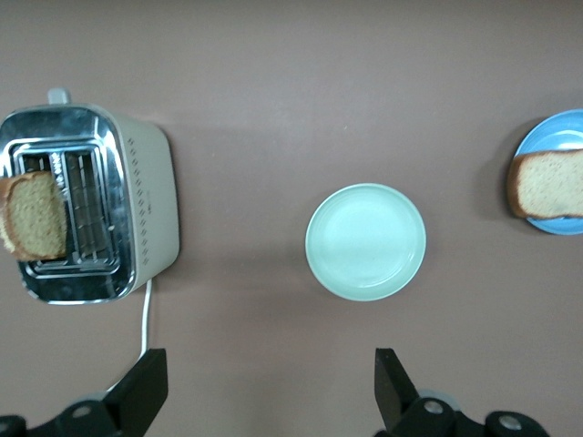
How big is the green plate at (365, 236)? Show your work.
Actual size ~ 20.1 cm
Edge pixels: (305, 242), (425, 242)
Apparent size = 425 - 305 = 120 px
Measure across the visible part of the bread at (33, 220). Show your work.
Actual size ~ 10.4 cm
Edge pixels: (33, 172), (33, 259)
Apparent size = 259 - 172 = 87 px
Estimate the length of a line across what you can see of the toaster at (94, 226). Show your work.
Actual size ~ 24.4 cm
Edge pixels: (77, 103), (105, 301)
Apparent size = sqrt((105 - 77)**2 + (301 - 103)**2) = 200 px
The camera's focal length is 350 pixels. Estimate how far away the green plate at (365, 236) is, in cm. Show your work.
Distance from the camera = focal length * actual size / apparent size = 350 * 20.1 / 120 = 58.6 cm
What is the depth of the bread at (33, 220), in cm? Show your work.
Distance from the camera = focal length * actual size / apparent size = 350 * 10.4 / 87 = 41.8 cm
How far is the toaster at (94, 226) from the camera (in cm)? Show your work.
Distance from the camera = focal length * actual size / apparent size = 350 * 24.4 / 200 = 42.7 cm
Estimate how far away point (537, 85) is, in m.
0.57
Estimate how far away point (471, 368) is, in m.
0.64
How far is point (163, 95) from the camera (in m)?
0.58
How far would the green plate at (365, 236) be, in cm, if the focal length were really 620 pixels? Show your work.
Distance from the camera = focal length * actual size / apparent size = 620 * 20.1 / 120 = 103.8 cm
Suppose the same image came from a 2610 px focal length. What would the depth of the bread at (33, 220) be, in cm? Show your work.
Distance from the camera = focal length * actual size / apparent size = 2610 * 10.4 / 87 = 312.0 cm
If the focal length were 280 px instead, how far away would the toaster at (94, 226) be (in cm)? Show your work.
Distance from the camera = focal length * actual size / apparent size = 280 * 24.4 / 200 = 34.2 cm
